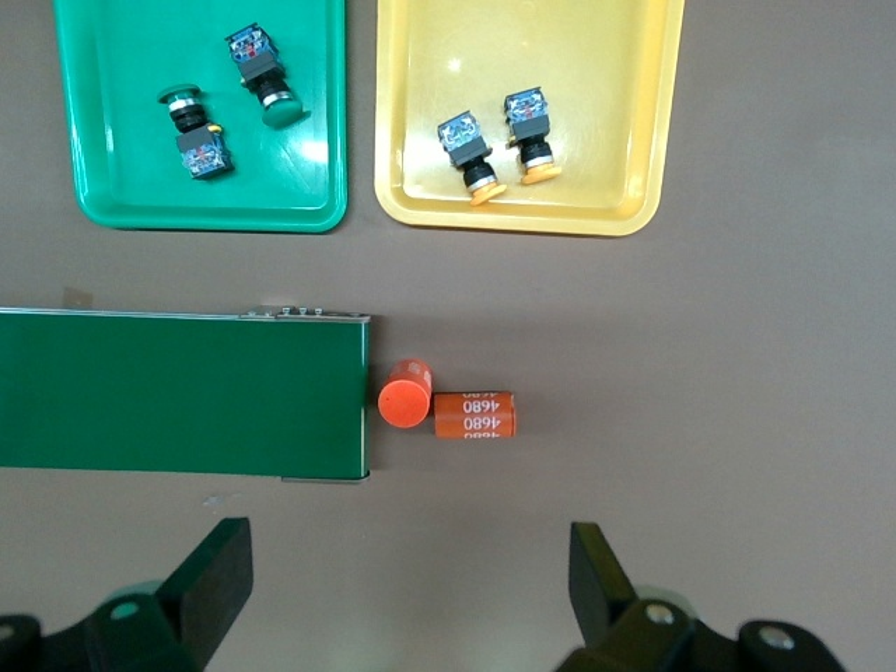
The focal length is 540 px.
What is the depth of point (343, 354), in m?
0.49
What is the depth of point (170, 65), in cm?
50.2
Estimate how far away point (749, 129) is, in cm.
51.4
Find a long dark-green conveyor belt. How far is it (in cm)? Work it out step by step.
Position in the image: (184, 394)
Edge pixels: (183, 472), (185, 314)
Size in the image = sqrt((185 - 183)^2 + (472 - 314)^2) = 158 px
Physical size: about 15.1 cm
Distance = focal length * physical size / size in the image = 540 * 15.1 / 158 = 51.6 cm
